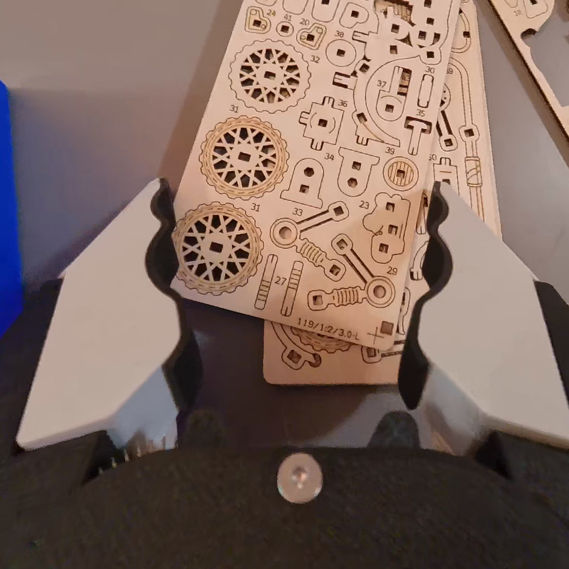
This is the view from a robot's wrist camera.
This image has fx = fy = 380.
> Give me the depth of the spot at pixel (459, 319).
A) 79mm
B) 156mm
A)
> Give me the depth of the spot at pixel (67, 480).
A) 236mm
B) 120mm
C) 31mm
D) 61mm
D)
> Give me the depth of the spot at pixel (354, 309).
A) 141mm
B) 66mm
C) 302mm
A)
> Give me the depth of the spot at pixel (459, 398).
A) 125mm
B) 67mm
B)
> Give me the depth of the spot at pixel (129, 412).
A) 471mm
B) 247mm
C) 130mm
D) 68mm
D)
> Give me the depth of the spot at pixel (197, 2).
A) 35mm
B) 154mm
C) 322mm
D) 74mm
B)
